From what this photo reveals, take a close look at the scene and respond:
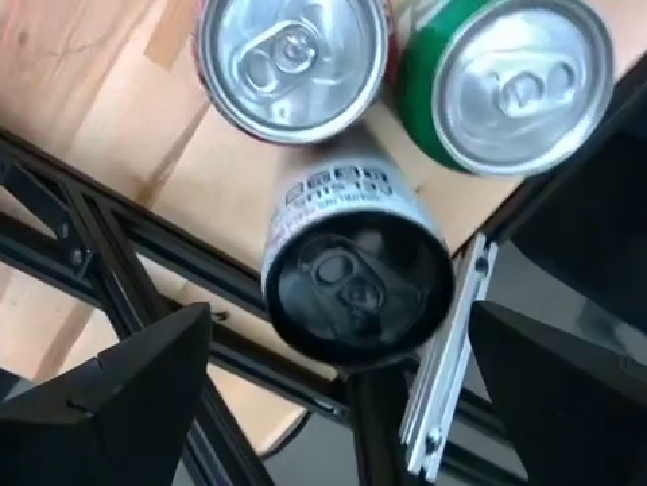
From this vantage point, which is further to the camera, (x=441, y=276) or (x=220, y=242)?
(x=220, y=242)

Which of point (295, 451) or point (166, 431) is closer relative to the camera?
point (166, 431)

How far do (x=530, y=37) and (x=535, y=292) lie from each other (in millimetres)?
254

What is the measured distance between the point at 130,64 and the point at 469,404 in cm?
34.6

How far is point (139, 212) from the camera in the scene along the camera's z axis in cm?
26.7

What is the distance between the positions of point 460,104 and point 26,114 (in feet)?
0.79

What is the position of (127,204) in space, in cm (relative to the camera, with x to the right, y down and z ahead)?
(-12.3, -2.4, 26.7)

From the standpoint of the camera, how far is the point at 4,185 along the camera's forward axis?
0.767 ft

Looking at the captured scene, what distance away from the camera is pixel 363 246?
12.4 cm

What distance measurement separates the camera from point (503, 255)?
0.33 m

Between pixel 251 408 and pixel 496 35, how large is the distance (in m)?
0.32

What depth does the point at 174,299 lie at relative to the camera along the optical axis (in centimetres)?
30.2

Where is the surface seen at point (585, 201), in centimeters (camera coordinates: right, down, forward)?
(18.3, -2.9, 31.1)

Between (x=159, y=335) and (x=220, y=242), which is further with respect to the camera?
(x=220, y=242)

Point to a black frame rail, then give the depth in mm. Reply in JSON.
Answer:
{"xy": [73, 231], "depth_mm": 222}

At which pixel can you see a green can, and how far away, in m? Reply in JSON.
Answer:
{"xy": [518, 88], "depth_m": 0.136}

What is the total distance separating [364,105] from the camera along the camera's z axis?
0.13m

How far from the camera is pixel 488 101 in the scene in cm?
13.7

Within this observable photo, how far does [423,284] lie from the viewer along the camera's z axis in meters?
0.13
